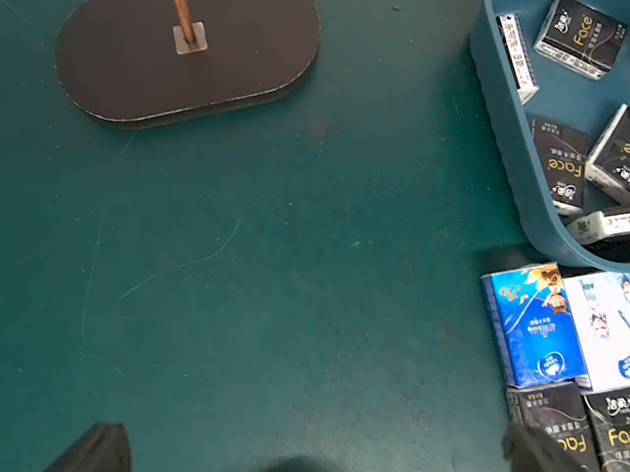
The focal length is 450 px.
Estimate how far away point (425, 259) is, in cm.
35.2
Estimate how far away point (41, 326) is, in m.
0.33
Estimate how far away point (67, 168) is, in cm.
35.9
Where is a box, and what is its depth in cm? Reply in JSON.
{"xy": [537, 338], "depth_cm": 31.6}
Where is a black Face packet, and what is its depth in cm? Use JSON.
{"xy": [546, 408], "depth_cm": 31.0}
